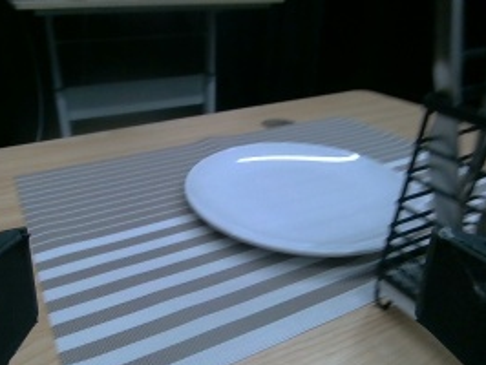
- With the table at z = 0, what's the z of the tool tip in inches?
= 4.4
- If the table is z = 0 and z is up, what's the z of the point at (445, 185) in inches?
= 3.7
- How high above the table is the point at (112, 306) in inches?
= 0.0
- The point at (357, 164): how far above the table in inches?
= 0.6
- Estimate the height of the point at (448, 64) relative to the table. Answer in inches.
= 5.8
